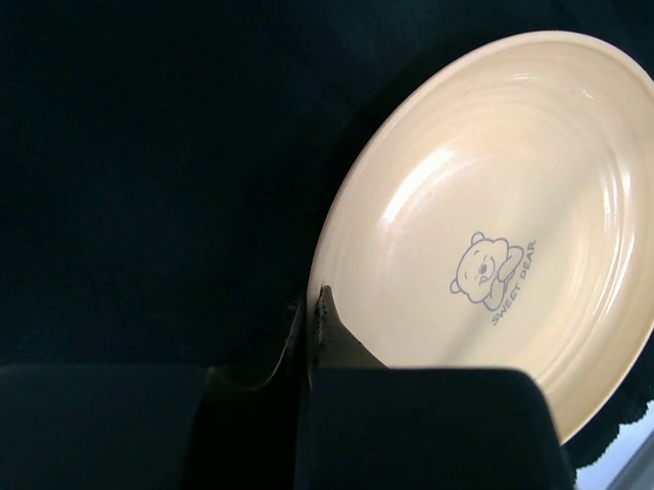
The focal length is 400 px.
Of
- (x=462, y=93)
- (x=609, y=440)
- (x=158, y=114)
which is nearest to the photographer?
(x=158, y=114)

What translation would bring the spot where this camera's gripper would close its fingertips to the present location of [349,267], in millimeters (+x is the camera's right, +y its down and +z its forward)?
(15, -9, 2)

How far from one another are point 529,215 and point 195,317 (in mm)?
152

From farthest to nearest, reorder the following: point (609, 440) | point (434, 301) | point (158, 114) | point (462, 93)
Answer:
point (609, 440)
point (434, 301)
point (462, 93)
point (158, 114)

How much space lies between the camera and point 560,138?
175 mm

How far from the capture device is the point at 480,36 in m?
0.153

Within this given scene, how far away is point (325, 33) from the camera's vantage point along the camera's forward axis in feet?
0.436

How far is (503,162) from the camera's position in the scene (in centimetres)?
17.0

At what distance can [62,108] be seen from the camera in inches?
4.46

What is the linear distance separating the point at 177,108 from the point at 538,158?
0.489 feet

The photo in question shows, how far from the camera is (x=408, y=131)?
0.141 metres

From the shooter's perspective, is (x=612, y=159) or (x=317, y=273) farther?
(x=612, y=159)

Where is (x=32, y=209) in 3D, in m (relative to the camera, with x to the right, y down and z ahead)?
(-0.087, -0.012, 0.118)

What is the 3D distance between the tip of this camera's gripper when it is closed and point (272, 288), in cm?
1.5

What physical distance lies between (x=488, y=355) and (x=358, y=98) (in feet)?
0.464

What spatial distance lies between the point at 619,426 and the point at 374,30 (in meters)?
0.270

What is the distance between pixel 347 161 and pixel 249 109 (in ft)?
0.129

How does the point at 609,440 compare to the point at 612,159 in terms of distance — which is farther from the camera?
the point at 609,440

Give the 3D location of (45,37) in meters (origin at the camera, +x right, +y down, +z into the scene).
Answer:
(-0.076, -0.057, 0.108)

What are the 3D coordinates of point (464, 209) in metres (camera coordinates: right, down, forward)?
(0.058, -0.016, 0.169)

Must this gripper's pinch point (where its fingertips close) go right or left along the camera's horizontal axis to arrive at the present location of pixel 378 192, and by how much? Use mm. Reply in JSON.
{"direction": "right", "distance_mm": 25}

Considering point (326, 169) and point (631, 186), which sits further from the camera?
point (631, 186)

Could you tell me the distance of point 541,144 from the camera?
0.173 meters

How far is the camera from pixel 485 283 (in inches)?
7.35

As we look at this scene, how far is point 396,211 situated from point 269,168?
5.2cm

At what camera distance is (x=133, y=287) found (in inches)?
5.28

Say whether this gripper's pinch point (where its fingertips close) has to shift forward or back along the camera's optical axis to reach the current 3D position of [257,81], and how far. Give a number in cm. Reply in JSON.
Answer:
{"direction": "back", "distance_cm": 2.0}
